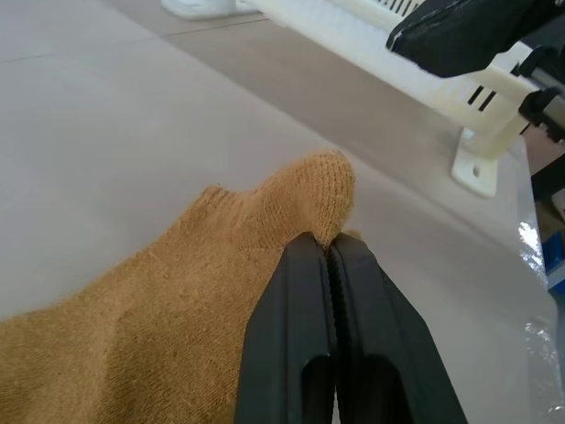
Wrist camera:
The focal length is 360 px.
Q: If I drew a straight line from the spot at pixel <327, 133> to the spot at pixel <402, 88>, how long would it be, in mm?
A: 68mm
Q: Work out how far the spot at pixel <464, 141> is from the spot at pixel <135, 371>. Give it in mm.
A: 378mm
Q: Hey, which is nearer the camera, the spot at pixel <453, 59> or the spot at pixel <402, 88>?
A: The spot at pixel <453, 59>
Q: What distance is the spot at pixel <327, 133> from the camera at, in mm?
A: 304mm
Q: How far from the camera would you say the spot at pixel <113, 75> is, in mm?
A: 261mm
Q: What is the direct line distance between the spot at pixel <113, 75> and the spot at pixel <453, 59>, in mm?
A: 233mm
